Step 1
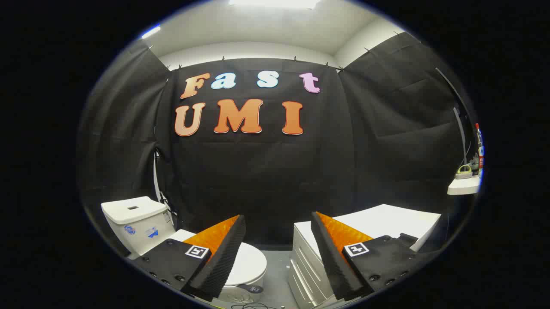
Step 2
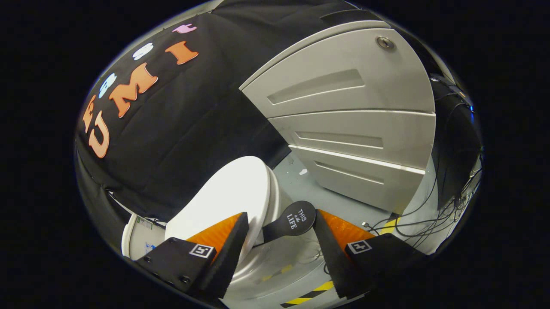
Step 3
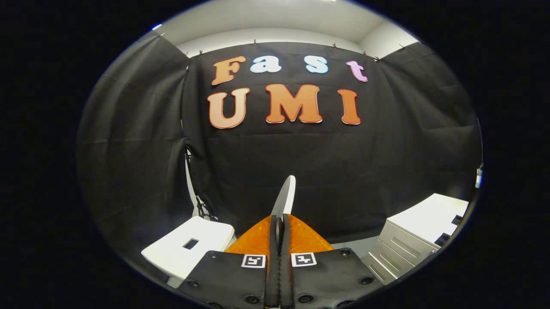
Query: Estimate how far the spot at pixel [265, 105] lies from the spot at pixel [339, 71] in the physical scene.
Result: 0.743 metres.
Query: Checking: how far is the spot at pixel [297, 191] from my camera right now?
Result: 1.014 metres.
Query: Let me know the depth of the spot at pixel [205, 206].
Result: 1.113 metres.
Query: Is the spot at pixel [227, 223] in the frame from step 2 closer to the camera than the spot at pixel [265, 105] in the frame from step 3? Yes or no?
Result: Yes.
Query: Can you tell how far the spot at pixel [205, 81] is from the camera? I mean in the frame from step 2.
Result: 0.685 metres.
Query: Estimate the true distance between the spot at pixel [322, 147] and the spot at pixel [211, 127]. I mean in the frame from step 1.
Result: 0.960 metres.
